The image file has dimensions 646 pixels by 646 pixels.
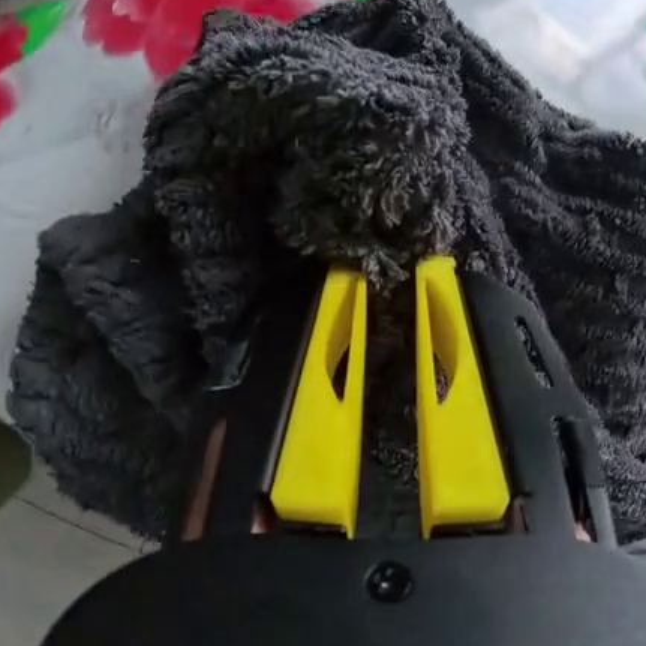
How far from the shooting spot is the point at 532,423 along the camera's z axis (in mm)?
72

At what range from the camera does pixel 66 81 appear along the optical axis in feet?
0.689

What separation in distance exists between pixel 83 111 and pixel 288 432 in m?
0.240

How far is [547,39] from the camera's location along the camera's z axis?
0.271 meters

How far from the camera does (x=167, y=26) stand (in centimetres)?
21.8

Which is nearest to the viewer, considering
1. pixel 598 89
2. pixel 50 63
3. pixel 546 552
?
pixel 546 552

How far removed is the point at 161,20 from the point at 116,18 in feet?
0.103

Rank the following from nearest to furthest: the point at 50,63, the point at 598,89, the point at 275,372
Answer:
1. the point at 275,372
2. the point at 50,63
3. the point at 598,89

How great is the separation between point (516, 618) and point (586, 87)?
0.395 metres

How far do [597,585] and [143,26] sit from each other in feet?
1.049

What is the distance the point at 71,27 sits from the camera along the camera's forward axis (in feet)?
0.679

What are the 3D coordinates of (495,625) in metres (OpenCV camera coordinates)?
(0.020, 0.040, 0.045)

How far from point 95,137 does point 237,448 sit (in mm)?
224

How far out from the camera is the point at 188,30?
22.0cm

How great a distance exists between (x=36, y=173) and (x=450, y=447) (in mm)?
259

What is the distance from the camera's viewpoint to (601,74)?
0.932 ft

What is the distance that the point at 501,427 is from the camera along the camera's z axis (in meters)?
0.073

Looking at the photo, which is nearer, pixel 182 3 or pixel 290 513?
pixel 290 513

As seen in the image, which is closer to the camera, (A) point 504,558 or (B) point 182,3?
(A) point 504,558

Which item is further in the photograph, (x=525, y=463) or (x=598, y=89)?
(x=598, y=89)

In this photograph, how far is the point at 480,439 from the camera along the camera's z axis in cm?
7.2

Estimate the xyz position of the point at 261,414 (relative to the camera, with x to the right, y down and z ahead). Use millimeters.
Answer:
(-12, 18, 81)

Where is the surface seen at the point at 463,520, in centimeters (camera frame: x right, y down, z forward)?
(2.2, 3.3, 6.4)
